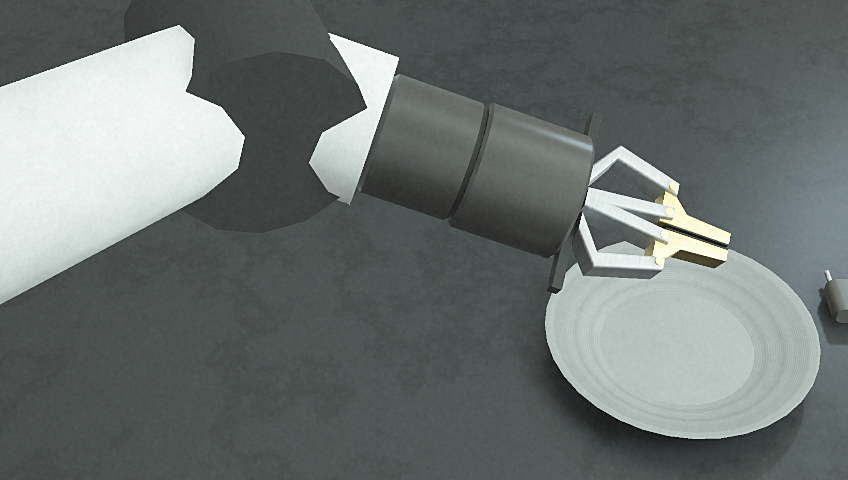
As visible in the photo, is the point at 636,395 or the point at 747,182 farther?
the point at 747,182

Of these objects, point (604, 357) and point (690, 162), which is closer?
point (604, 357)

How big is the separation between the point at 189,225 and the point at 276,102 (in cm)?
50.5

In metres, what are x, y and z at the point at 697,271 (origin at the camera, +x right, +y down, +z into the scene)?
(0.230, 0.026, 0.849)

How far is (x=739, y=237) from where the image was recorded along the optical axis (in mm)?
895

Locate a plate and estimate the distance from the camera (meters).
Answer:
(686, 345), 0.801 meters

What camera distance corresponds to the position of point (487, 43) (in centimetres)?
114.2

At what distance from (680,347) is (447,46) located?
49.0 centimetres

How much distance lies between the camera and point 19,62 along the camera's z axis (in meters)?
1.153

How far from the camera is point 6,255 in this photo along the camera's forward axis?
0.371 meters

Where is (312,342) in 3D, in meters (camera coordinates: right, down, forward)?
(-0.091, 0.084, 0.825)

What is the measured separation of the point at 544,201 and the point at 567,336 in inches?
12.78

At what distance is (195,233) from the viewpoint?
92.7 centimetres

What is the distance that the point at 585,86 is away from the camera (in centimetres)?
107.3

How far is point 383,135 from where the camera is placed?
0.485 meters

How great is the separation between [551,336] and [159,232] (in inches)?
14.96

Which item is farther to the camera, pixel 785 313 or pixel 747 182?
pixel 747 182

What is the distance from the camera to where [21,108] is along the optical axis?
1.276ft
